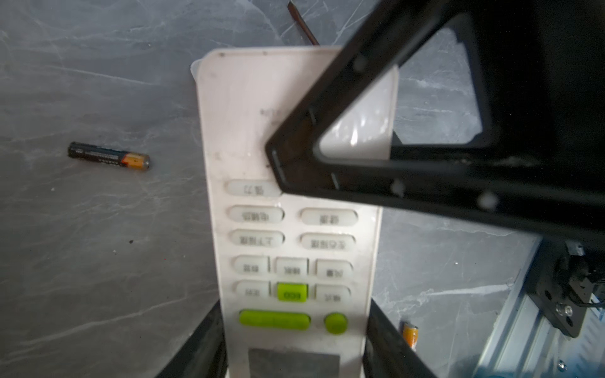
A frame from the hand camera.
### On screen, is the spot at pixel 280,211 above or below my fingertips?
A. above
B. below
A

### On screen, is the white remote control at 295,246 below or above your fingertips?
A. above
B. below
A

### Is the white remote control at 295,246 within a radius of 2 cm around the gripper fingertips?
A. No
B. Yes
A

